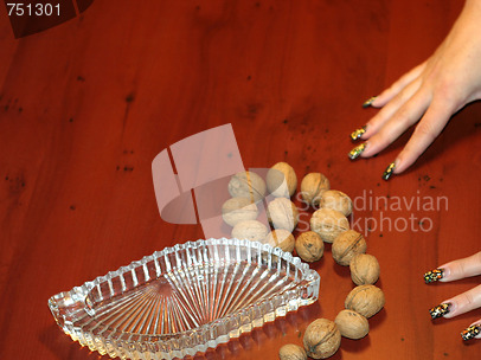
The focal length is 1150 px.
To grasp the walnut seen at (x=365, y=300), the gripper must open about 0.035m.
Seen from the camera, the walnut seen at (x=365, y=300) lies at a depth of 1.055m.
